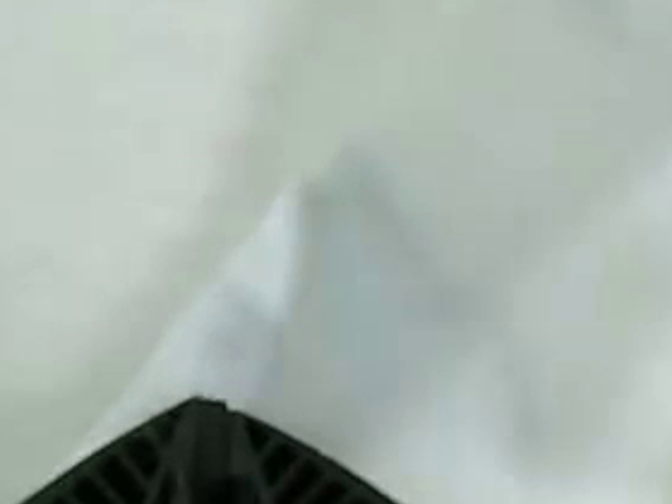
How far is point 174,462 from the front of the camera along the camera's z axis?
11.6 cm

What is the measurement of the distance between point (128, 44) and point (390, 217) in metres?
0.035

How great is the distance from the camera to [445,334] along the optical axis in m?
0.128

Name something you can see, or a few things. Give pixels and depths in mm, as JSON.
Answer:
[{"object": "white cloth shirt", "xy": [596, 260], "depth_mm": 125}]

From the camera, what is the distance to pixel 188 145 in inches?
4.82

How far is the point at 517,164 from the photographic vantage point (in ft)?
0.403

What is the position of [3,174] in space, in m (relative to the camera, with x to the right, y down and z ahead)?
(-0.038, -0.009, 0.123)

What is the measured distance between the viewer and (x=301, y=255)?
0.126 m

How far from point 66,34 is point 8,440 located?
5.0 cm

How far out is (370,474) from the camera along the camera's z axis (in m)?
0.132

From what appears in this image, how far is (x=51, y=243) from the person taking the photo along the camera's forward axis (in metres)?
0.125

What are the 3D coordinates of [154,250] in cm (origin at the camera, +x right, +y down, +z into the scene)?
(-2.1, 0.0, 12.5)

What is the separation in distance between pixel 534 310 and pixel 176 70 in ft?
0.162

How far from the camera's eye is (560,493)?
0.437 feet
